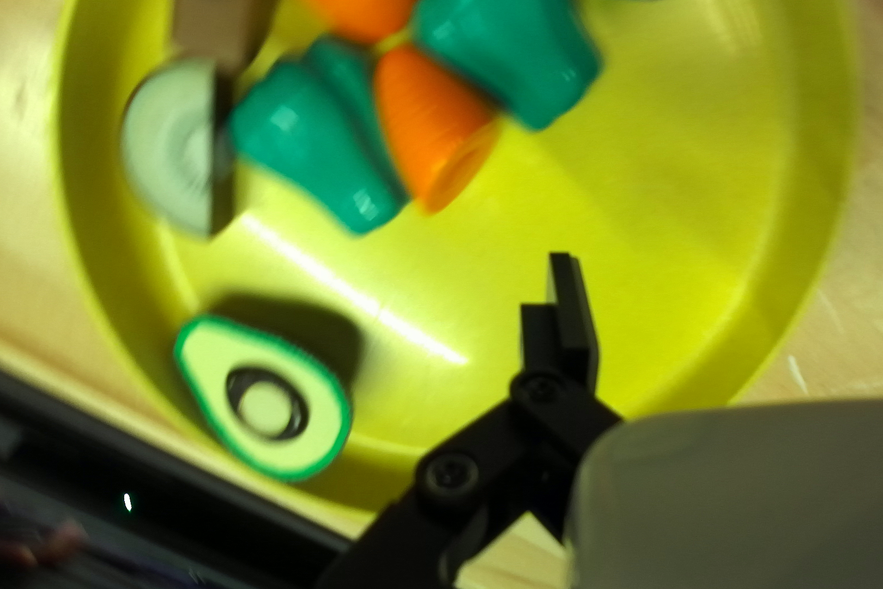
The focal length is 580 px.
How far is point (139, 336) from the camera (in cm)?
19.5
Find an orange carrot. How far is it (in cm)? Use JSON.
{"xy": [427, 120], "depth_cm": 16.6}
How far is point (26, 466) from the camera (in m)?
0.21
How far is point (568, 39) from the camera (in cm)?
17.2
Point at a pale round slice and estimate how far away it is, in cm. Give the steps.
Position in the image: (172, 148)
Opposite edges: (167, 220), (168, 63)
Size in the image = √((168 - 167)² + (220 - 63)²) = 157 px
Physical size ≈ 4.6 cm
Distance = focal length × physical size / size in the image = 580 × 4.6 / 157 = 17.0 cm
